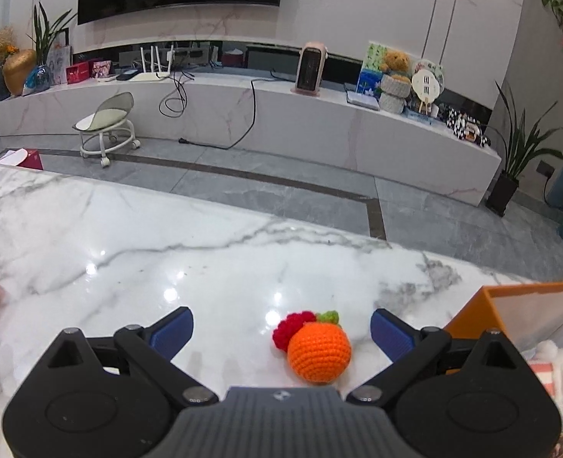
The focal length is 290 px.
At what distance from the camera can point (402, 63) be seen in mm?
1068

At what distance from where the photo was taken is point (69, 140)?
1.301 meters

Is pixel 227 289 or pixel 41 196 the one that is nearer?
pixel 227 289

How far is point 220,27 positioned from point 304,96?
61.6cm

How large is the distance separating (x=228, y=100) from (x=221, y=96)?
38mm

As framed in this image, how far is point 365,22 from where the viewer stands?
3.461 ft

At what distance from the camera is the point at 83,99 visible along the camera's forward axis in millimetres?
1216

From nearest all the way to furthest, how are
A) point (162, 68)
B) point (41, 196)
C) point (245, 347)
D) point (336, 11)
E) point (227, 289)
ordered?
point (245, 347)
point (227, 289)
point (41, 196)
point (336, 11)
point (162, 68)

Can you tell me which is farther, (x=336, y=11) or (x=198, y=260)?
(x=336, y=11)

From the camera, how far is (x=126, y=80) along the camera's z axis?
3.932 feet

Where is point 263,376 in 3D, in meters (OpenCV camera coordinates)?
(-0.013, 0.101, 0.180)

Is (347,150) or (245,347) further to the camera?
(347,150)

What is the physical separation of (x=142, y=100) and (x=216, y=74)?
1.261 feet

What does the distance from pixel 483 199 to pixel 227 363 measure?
1698 mm

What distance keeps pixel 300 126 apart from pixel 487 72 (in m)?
1.061

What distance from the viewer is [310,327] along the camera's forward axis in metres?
0.177

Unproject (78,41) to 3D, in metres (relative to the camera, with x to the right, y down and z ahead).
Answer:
(-1.298, -1.232, 1.200)

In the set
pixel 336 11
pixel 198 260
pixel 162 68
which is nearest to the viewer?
pixel 198 260

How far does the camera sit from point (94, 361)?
0.200 feet

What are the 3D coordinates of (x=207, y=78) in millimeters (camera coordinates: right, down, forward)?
(-350, -720, 1212)

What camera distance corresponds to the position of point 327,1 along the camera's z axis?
1.020 metres

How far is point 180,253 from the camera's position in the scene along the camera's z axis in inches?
10.07

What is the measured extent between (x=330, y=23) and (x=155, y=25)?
916 mm
